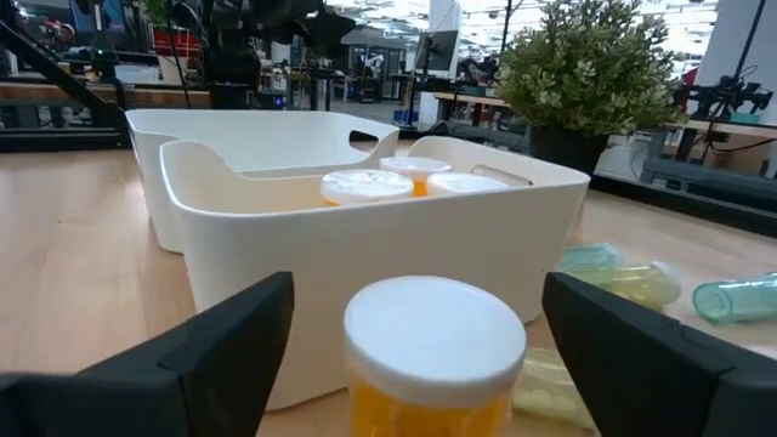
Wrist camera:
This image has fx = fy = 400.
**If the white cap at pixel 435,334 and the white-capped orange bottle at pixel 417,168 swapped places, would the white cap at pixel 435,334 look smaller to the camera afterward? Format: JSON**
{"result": "yes"}

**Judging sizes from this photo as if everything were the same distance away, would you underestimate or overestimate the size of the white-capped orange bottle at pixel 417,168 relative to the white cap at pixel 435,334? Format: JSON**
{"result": "underestimate"}

